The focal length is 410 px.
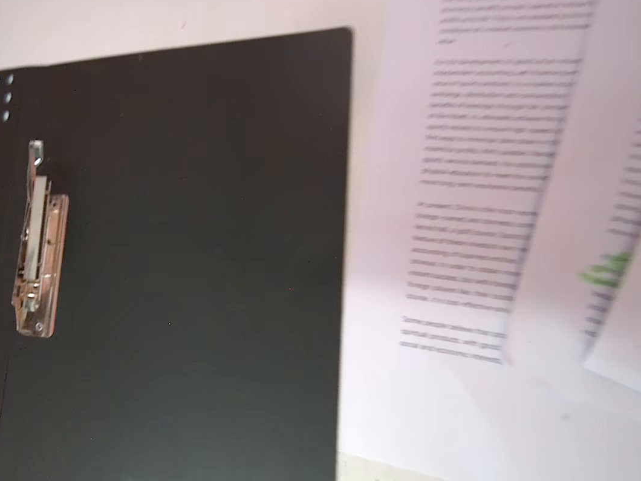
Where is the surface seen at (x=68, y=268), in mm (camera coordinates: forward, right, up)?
(263, -184, -18)

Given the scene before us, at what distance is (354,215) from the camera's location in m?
0.27

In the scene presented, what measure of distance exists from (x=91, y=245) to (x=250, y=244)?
11.9 cm

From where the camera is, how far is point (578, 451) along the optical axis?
23.9 centimetres

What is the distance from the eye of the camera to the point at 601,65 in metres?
0.28

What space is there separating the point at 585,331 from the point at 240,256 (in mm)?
187

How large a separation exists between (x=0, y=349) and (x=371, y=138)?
29.8 cm

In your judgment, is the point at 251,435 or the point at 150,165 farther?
the point at 150,165

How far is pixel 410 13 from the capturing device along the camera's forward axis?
298 mm

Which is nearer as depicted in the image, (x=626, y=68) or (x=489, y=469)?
(x=489, y=469)

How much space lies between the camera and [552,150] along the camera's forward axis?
0.28 metres

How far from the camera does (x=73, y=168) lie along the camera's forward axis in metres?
0.28

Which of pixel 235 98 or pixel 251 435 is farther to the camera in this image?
pixel 235 98

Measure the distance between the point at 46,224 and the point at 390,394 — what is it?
0.844ft

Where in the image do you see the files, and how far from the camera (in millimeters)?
(495, 175), 272 millimeters

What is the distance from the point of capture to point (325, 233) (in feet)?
0.87

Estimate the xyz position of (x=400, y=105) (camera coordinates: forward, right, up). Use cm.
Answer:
(28.4, 4.4, 7.7)

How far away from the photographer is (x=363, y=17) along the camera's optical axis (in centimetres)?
29.8
